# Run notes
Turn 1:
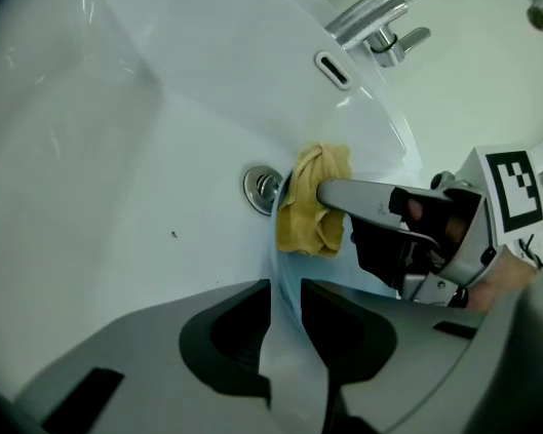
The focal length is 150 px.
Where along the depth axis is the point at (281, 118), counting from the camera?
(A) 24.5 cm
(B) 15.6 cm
B
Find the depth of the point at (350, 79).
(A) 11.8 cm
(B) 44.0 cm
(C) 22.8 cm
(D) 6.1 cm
A
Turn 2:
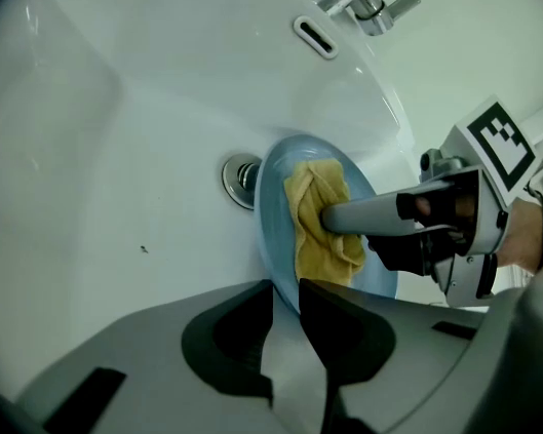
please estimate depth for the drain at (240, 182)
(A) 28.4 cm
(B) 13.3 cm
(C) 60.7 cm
B
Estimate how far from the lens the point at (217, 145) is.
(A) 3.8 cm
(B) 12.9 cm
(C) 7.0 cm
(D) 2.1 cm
B
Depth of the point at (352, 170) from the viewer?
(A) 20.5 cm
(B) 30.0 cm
A
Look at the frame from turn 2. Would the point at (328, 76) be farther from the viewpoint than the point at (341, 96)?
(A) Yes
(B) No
B
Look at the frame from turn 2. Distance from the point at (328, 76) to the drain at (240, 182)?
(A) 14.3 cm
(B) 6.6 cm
A
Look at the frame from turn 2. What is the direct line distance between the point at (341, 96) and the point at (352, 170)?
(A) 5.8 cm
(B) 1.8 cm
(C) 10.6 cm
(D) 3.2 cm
C
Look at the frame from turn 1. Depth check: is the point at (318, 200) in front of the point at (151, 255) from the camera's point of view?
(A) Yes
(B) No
B
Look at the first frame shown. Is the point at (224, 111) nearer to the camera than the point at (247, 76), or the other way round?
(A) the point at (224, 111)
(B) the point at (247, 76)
B
